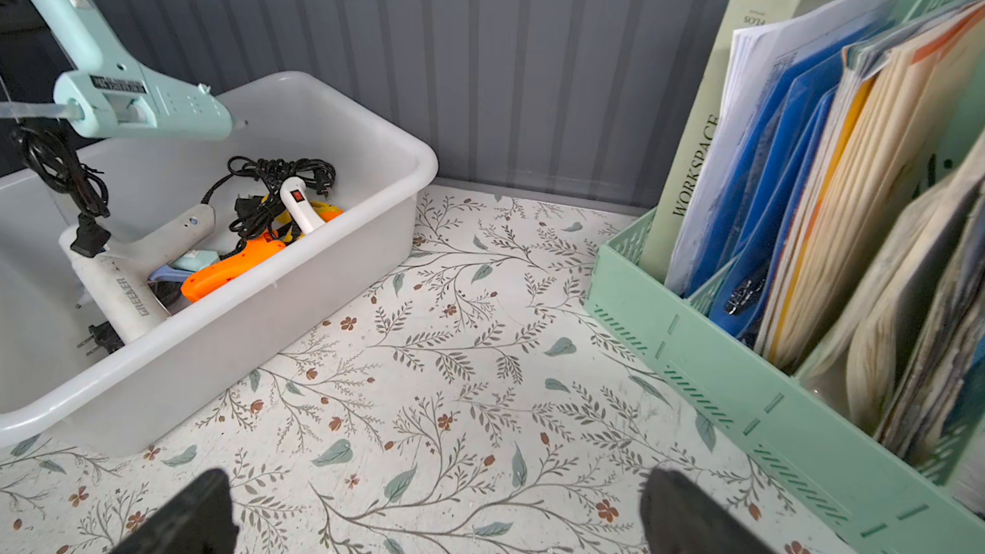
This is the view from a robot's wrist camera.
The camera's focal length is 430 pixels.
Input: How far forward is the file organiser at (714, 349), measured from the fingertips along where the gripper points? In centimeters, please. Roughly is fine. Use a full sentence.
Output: Ignoring sideways offset, the file organiser at (714, 349) is ahead of the fingertips along the approach axis by 20 cm.
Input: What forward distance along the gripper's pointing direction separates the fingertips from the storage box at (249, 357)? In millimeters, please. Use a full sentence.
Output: In the pointing direction, the distance still to close between the jaws and the storage box at (249, 357) is 249 mm.
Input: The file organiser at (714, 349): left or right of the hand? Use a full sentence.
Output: With respect to the fingers, the file organiser at (714, 349) is located on the right.
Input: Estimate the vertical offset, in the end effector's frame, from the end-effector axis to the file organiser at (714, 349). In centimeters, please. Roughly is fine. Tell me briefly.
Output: The gripper should go 13 cm down.
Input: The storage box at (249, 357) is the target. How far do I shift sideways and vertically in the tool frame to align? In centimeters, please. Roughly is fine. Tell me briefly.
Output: Go 18 cm to the left and 17 cm down.
